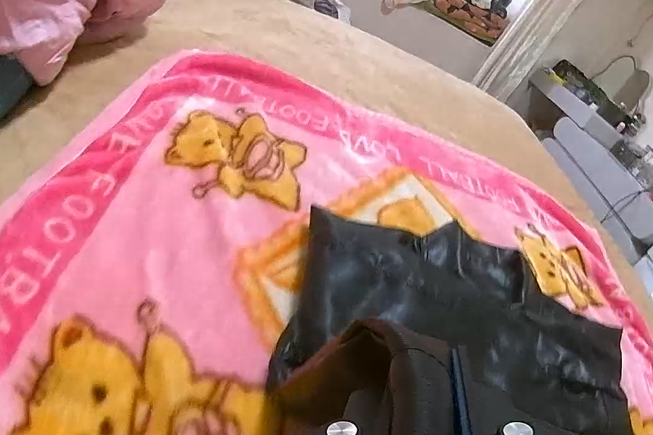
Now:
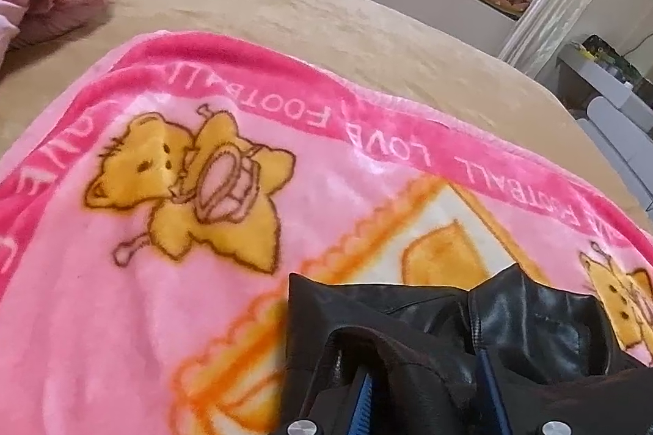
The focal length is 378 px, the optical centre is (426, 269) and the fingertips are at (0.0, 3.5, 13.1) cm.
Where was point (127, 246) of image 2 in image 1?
[202, 187]
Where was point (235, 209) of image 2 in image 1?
[271, 174]
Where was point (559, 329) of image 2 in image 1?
[489, 268]
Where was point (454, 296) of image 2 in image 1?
[412, 235]
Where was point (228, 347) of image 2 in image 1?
[271, 244]
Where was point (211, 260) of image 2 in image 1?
[257, 200]
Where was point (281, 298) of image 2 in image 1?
[303, 223]
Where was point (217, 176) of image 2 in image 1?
[258, 154]
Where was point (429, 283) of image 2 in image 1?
[396, 227]
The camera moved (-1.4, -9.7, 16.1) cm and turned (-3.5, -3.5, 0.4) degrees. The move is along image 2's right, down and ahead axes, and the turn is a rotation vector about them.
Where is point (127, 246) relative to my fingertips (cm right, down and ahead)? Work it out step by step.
Match in image 1: (202, 187)
Lens distortion: too large to triangulate
Depth: about 20.8 cm
Right of the camera: about -21.5 cm
Down from the camera: about -1.7 cm
From the fingertips = (right, down, depth) - fingertips = (-21.5, -1.7, 20.8) - (0.0, 3.5, 13.1) = (-21.5, -5.2, 7.7) cm
If I closed now, would that point be between the fingertips? no
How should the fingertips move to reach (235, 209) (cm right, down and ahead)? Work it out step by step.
Match in image 1: (271, 174)
Lens distortion: noticeable, but triangulation still works here
With the camera's turn undone = (271, 174) rotated by (3.5, 3.5, -0.4) degrees = (294, 153)
Parallax in x = 294 - 235 = 59 px
Pixels from centre = 294 - 426 = -132 px
Depth = (focal length * move right - pixels from centre * move ahead) / parallax = (378 * (-1.4) - (-132) * 16.1) / 59 = (-529.2 - (-2125.2)) / 59 = 1596 / 59 = 27.1 cm
Right of the camera: about -15.3 cm
Down from the camera: about -4.8 cm
From the fingertips = (right, down, depth) - fingertips = (-15.3, -4.8, 27.1) - (0.0, 3.5, 13.1) = (-15.3, -8.3, 14.0) cm
If I closed now, would that point be between the fingertips? no
